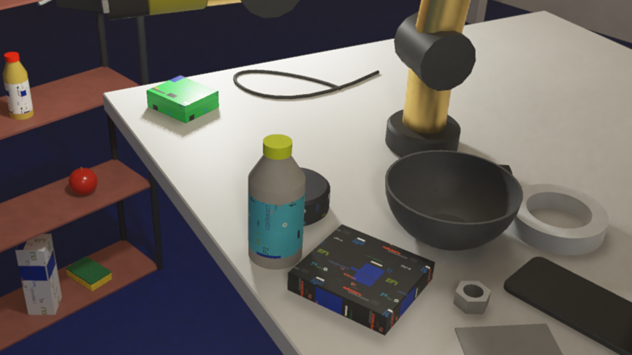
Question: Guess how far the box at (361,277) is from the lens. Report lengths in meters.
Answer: 0.778 metres

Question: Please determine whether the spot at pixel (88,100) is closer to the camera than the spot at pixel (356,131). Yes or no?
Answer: no

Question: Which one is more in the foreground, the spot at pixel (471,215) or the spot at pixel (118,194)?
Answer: the spot at pixel (471,215)

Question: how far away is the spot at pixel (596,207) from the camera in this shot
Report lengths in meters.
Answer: 0.910 metres

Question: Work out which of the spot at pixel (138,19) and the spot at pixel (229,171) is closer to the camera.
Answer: the spot at pixel (229,171)

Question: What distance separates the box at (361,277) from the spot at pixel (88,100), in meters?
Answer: 1.271 metres

